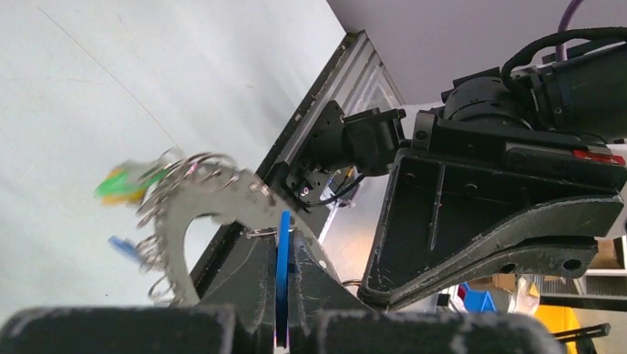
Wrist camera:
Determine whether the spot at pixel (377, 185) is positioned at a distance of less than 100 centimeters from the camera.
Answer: Yes.
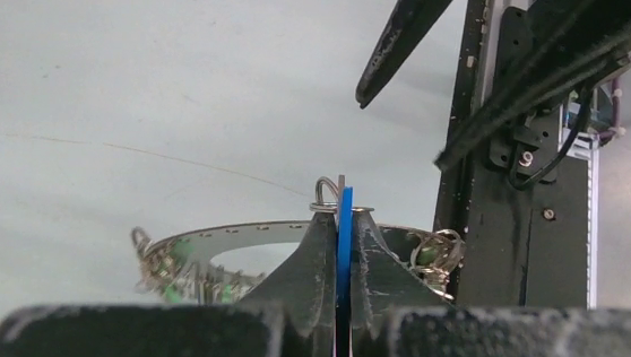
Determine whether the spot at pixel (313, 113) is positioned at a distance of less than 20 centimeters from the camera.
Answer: No.
